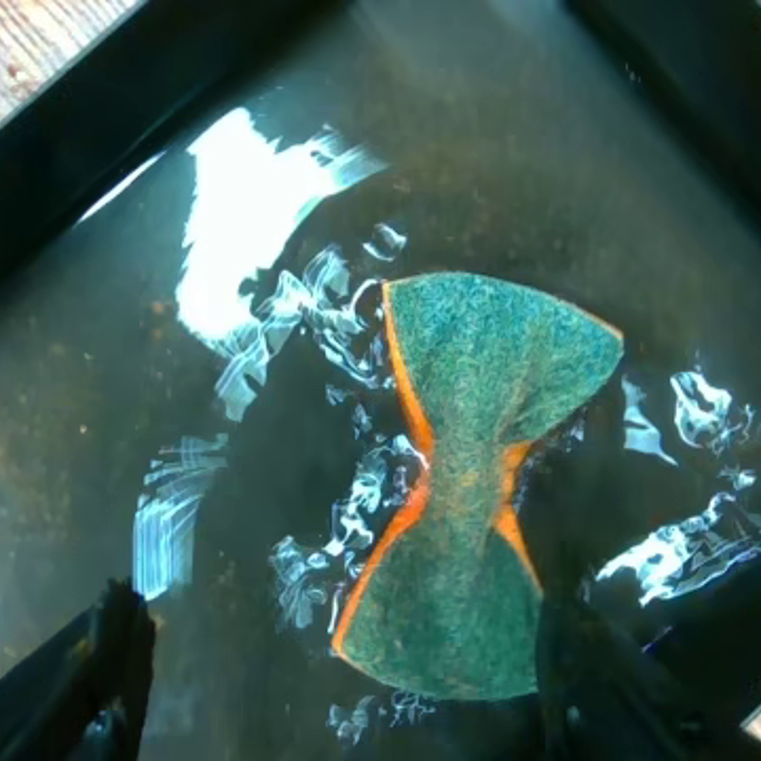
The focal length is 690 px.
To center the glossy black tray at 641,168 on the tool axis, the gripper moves 3.0 inches right and 1.8 inches up.
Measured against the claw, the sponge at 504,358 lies right.
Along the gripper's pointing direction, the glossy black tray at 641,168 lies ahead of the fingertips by 4.4 inches.
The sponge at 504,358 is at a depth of 5.6 inches.
